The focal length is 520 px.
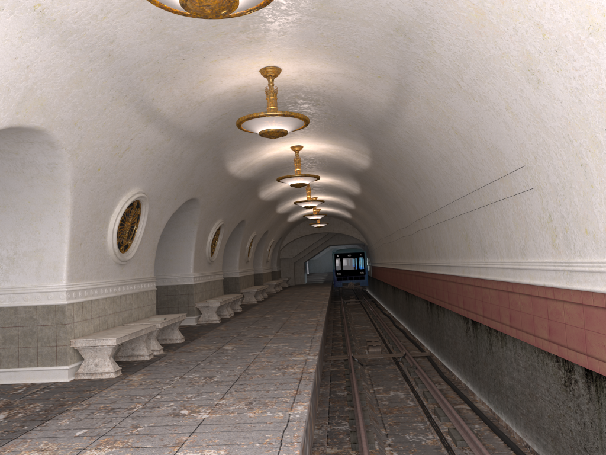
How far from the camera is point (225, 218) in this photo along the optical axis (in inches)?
582

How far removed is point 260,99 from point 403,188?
4.41 m

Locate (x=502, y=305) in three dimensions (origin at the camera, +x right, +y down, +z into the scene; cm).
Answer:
(259, 102, 679)

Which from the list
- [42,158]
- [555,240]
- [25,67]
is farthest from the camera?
[42,158]

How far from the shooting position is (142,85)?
6311mm

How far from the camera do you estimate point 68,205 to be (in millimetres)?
6592

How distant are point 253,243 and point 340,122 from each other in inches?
465

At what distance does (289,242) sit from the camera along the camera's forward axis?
31.6 meters

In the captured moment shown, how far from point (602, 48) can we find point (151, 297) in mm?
8379

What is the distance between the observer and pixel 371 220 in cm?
2140

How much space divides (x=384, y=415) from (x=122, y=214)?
203 inches

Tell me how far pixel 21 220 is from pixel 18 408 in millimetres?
2438

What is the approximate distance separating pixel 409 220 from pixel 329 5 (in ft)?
27.7

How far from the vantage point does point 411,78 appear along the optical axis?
20.3ft

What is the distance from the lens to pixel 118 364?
7655 mm

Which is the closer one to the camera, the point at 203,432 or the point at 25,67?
the point at 203,432

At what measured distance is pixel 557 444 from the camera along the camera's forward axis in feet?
18.1

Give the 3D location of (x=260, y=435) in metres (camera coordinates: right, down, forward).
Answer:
(-0.33, 1.63, 4.13)

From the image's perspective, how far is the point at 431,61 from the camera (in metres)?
5.49

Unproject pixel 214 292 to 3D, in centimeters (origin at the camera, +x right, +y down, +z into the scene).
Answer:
(-250, 183, 1481)

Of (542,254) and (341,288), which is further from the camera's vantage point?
(341,288)

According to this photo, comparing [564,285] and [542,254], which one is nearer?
[564,285]

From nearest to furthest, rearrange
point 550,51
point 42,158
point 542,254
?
point 550,51 < point 542,254 < point 42,158
